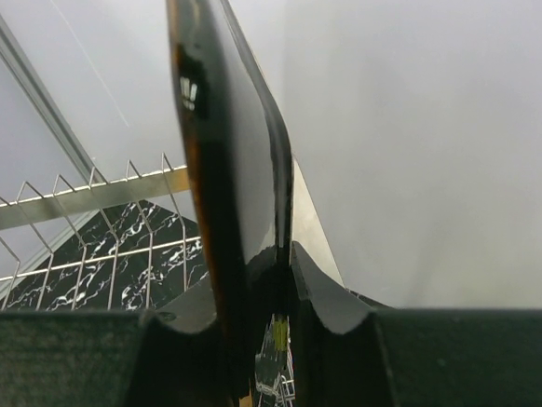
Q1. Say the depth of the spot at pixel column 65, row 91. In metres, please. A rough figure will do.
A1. 0.67 metres.

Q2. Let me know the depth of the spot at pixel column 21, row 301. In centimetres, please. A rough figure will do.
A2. 69 centimetres.

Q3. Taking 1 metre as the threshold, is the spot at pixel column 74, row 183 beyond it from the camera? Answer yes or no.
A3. No.

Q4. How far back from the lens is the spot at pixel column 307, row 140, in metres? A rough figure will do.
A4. 0.43 metres.

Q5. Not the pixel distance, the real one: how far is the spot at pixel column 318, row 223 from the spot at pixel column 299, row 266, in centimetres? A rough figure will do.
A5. 9 centimetres.

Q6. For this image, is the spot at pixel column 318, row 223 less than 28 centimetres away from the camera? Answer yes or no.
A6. Yes.

